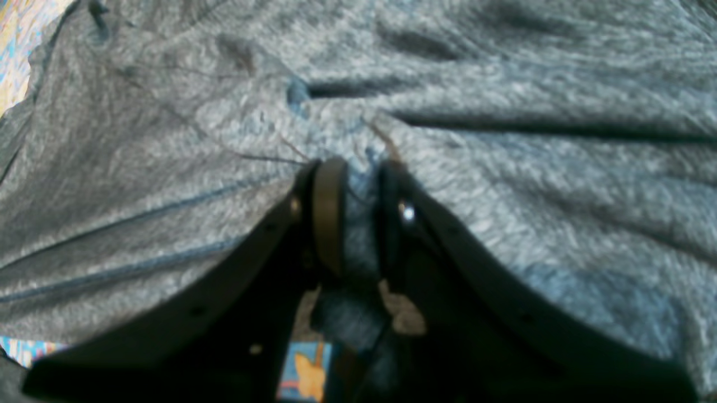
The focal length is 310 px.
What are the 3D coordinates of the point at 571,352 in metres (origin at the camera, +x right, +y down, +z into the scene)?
(0.034, 0.024, 0.048)

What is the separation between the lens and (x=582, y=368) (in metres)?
0.046

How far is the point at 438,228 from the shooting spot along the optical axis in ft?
0.255

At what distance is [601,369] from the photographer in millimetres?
46

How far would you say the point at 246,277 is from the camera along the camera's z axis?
0.217 ft

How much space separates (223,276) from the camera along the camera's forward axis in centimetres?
6.7

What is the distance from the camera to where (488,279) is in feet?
0.209

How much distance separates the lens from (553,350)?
4.9cm

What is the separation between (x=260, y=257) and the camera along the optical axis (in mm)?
72

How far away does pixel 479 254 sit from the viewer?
70 mm

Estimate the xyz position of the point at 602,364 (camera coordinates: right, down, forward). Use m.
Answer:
(0.037, 0.025, 0.046)

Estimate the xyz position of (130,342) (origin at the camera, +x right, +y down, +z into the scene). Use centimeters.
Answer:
(-3.7, 2.3, 4.9)
